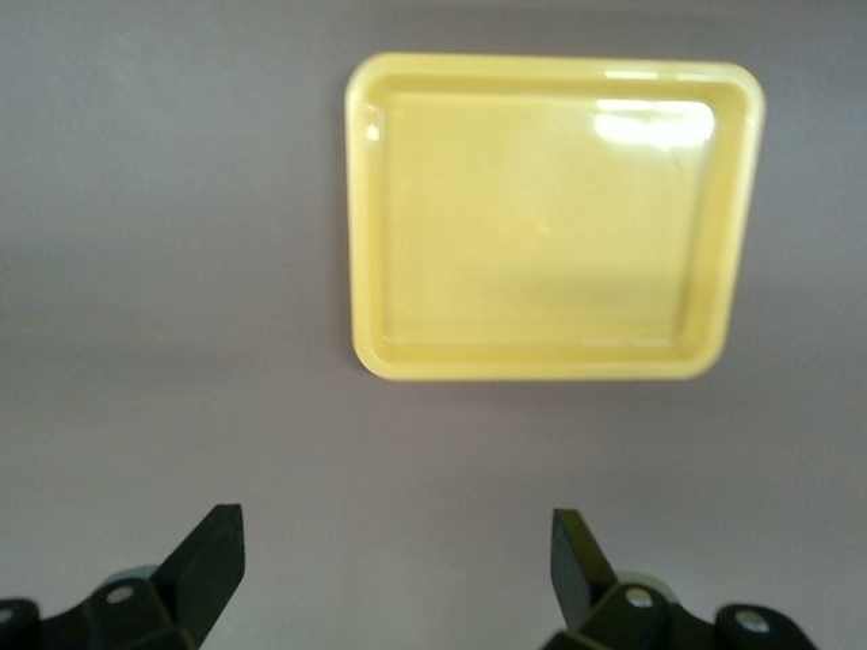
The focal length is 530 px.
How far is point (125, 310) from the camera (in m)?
0.467
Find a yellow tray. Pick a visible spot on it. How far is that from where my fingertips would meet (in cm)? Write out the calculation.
Where the fingertips would meet: pixel (402, 517), depth ≈ 16.4 cm
Yellow tray: pixel (549, 206), depth ≈ 46.0 cm
Forward = object depth − fingertip depth = 46.0 − 16.4 = 29.6 cm
Right of the fingertips ≈ 10.9 cm
Down from the fingertips ≈ -16.6 cm
Straight-line distance = √(forward² + right² + down²) = √(29.6² + 10.9² + (-16.6)²) = 35.6 cm
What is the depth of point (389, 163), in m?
0.443
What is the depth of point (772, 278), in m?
0.487
